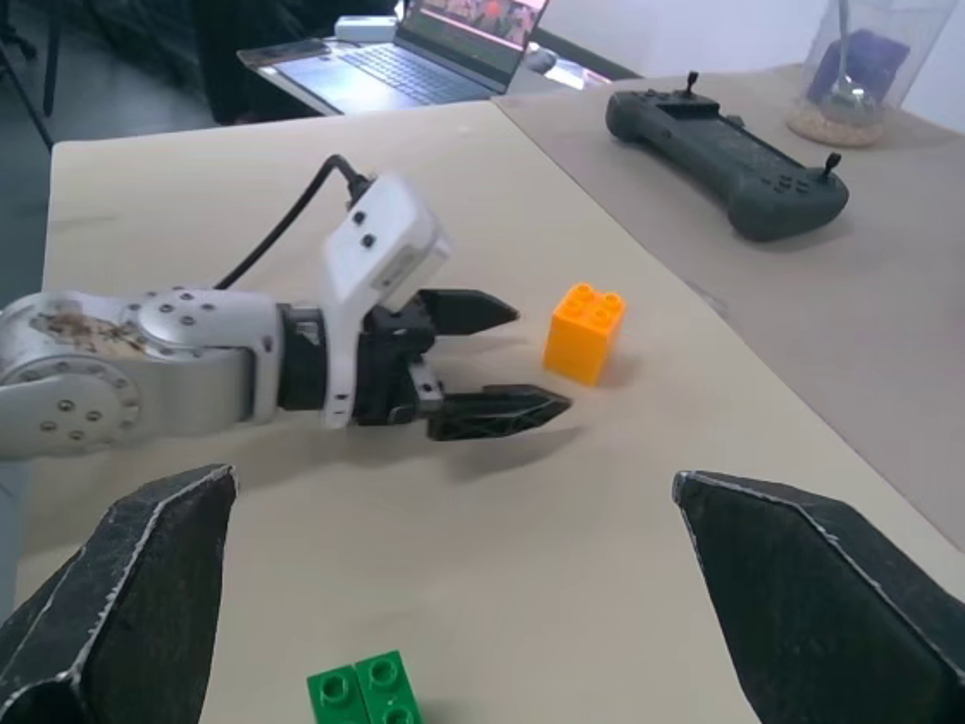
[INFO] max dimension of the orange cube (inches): 1.9
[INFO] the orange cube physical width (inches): 1.3
